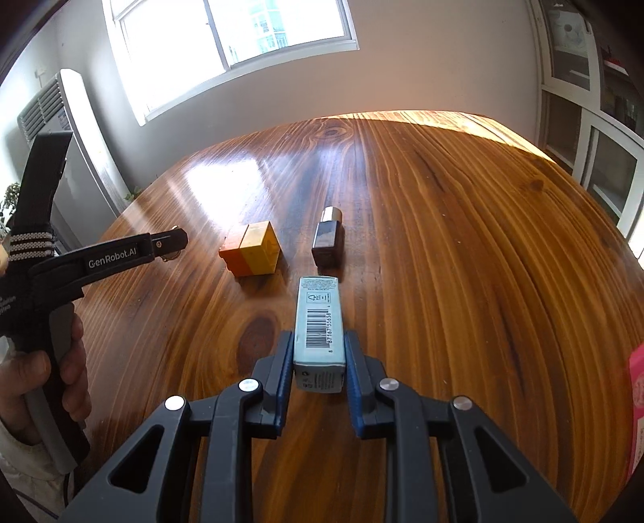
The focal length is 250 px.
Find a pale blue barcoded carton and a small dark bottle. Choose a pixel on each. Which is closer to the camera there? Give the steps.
Pale blue barcoded carton: at (318, 358), depth ≈ 10.1 cm
Small dark bottle: at (327, 249), depth ≈ 18.2 cm
Compare the depths: 10.1 < 18.2
Closer: pale blue barcoded carton
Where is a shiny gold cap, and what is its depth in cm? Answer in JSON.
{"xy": [332, 213], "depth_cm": 21.3}
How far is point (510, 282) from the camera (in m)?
0.145
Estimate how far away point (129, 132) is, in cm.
109.3
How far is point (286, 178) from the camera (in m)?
0.331
